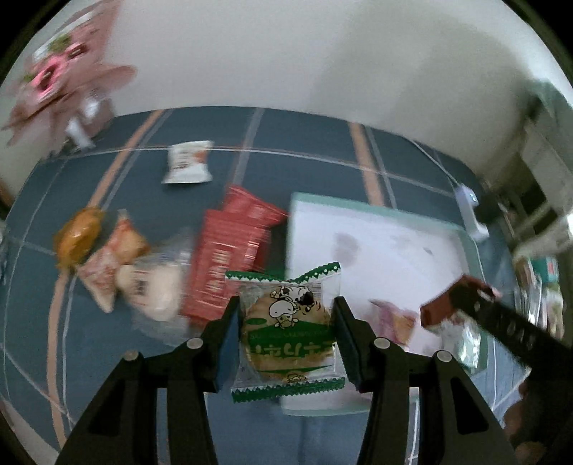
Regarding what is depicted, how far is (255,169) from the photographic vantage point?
0.983ft

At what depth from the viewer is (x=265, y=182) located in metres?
0.29

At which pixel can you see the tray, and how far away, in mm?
(376, 211), 266 mm

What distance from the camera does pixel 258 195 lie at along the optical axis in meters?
0.28

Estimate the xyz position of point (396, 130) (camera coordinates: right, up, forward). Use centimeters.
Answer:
(26.2, 27.3, 41.7)

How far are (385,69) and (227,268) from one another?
0.46 meters

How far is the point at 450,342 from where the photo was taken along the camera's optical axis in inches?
7.92

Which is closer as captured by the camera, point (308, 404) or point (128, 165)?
point (308, 404)

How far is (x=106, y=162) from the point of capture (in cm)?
27.7

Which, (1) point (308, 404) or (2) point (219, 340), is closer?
(2) point (219, 340)

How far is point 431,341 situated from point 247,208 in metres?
0.27

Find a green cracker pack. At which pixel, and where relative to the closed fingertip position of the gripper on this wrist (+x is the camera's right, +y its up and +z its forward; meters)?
[287, 329], offset (0.001, -0.006, -0.027)

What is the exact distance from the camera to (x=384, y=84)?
1.069 feet

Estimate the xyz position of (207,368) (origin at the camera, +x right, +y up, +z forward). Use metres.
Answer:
(-0.029, -0.045, 0.068)

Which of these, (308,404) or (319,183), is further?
(319,183)

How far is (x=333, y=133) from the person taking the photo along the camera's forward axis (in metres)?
0.37

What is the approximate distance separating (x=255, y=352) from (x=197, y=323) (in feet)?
0.39

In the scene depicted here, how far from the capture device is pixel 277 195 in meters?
0.28

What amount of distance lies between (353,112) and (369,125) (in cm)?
4.9
